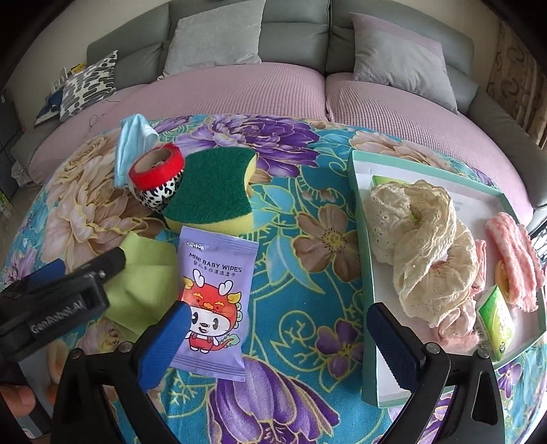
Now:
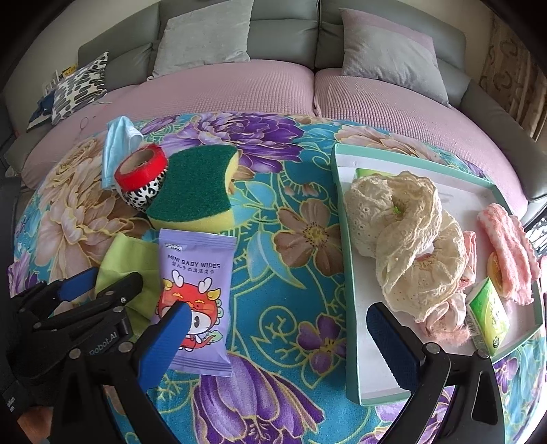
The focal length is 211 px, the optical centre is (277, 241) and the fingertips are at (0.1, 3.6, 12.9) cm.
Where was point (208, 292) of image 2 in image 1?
[228, 295]
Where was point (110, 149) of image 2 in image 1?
[124, 147]
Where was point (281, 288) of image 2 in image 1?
[300, 293]
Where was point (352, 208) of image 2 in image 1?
[371, 215]
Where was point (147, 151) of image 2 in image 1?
[163, 151]
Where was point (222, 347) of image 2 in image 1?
[238, 351]
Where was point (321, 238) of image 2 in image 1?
[339, 244]
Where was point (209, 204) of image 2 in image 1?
[229, 207]
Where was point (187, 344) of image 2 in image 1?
[203, 345]
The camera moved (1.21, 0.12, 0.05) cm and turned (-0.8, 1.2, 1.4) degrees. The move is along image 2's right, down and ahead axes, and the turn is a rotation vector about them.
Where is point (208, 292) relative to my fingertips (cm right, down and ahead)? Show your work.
Same point in image 1: (228, 295)
Lens distortion: too large to triangulate
Estimated depth ≈ 13.4 cm
Right of the camera ≈ -4.7 cm
Down from the camera ≈ 3.5 cm
From the fingertips = (right, down, depth) − fingertips = (-4.7, 3.5, 13.4) − (0.1, 3.6, 12.9) = (-4.8, -0.1, 0.5) cm
Between the fingers? maybe
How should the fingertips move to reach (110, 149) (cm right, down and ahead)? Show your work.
Same point in image 1: (124, 147)
Lens distortion: too large to triangulate
Estimated depth ≈ 16.3 cm
Right of the camera ≈ -18.7 cm
Down from the camera ≈ -10.3 cm
From the fingertips = (right, down, depth) − fingertips = (-18.7, -10.3, 16.3) − (0.1, 3.6, 12.9) = (-18.8, -13.9, 3.4) cm
Between the fingers? no
